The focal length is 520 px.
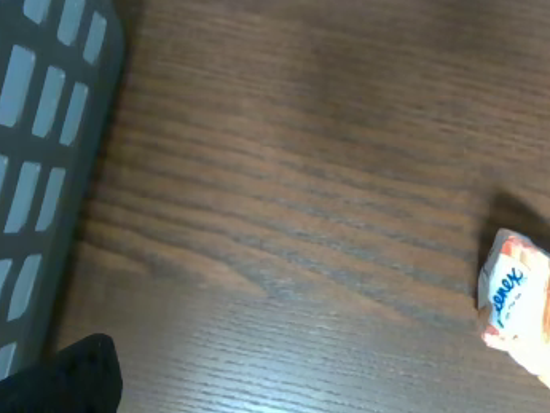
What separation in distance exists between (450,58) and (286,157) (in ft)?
0.33

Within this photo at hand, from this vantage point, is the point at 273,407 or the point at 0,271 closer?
the point at 0,271

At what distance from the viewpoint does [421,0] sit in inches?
10.29

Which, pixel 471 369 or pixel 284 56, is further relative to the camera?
pixel 284 56

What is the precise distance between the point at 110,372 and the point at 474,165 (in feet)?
0.68

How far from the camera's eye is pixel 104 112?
0.28 m

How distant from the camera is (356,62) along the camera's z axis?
0.27 metres

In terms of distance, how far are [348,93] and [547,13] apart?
0.12m

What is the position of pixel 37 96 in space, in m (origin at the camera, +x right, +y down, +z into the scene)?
(-0.085, -0.041, 0.204)

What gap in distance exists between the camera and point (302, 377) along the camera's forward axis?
262 mm

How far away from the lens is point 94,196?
284 mm

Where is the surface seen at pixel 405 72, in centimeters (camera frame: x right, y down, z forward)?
(6.8, -7.0, 26.1)

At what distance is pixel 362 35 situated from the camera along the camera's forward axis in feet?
0.87

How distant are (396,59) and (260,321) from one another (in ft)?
0.50

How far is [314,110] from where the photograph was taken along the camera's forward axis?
26.8 centimetres

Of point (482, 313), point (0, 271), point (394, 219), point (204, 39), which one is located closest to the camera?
point (0, 271)

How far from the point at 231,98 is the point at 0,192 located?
11.8 cm

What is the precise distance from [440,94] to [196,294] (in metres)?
0.16

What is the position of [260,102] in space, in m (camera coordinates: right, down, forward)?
(-0.007, -0.054, 0.273)

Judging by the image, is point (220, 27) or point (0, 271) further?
point (220, 27)

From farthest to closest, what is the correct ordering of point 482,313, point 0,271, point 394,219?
point 394,219 > point 482,313 > point 0,271

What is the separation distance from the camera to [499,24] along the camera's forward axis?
0.25 metres

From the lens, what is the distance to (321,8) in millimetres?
270
